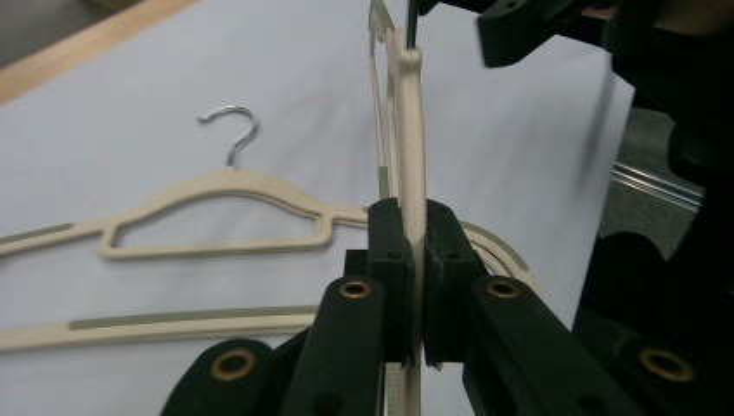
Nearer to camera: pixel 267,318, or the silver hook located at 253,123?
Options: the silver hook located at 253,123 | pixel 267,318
pixel 267,318
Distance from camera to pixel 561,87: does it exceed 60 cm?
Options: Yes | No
No
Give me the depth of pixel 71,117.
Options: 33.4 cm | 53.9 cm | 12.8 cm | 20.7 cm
33.4 cm
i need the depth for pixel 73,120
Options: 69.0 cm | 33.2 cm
33.2 cm
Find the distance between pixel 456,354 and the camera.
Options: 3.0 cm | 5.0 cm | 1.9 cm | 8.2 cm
8.2 cm
